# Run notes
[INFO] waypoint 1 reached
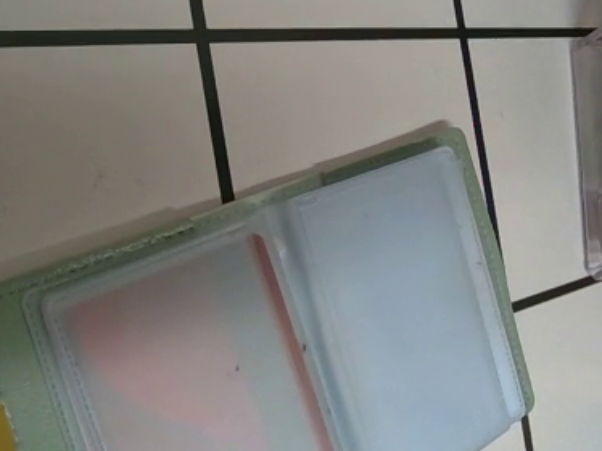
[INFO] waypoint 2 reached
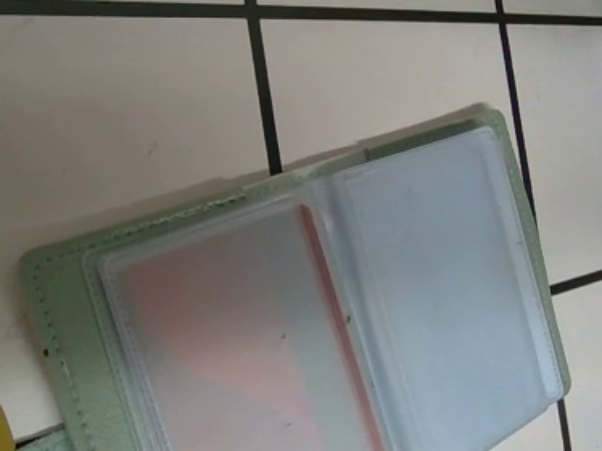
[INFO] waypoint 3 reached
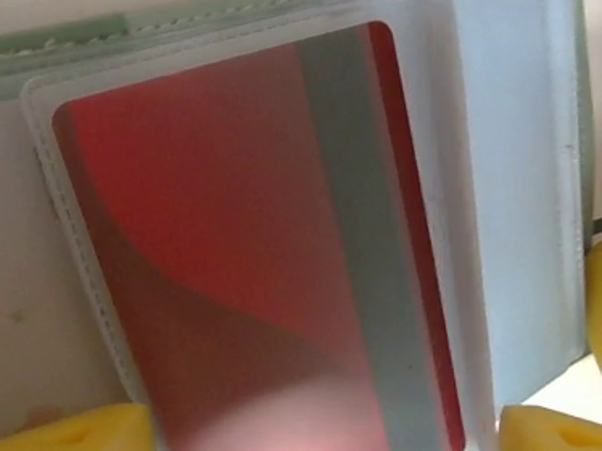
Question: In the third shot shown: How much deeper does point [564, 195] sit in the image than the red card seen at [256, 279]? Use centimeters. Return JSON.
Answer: {"result_cm": 4.3}

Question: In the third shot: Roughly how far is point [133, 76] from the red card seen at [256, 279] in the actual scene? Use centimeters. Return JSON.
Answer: {"result_cm": 3.7}

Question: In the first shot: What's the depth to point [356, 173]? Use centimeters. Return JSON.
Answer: {"result_cm": 19.5}

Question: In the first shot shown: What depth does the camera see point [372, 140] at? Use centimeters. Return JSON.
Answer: {"result_cm": 20.0}

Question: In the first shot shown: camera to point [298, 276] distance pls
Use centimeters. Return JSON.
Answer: {"result_cm": 18.0}

